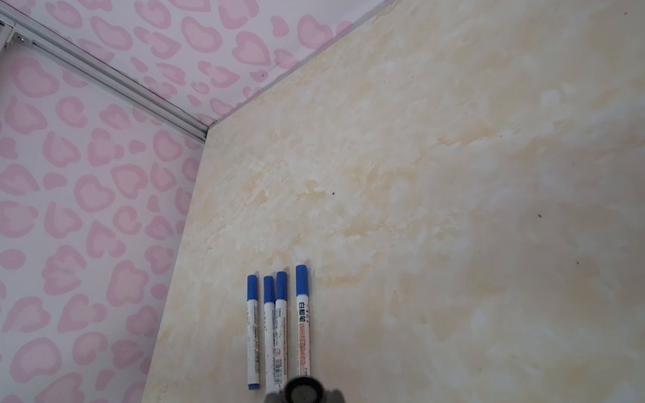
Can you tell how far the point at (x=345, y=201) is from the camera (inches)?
15.6 inches.
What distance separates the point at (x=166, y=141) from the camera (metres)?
0.782 metres.
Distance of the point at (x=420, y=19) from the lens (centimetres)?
42.0 centimetres.
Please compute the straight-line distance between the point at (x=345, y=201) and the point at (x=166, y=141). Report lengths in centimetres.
57.3 centimetres.
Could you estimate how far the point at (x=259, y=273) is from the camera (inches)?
18.2 inches.
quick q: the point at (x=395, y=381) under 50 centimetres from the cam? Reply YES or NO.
YES.
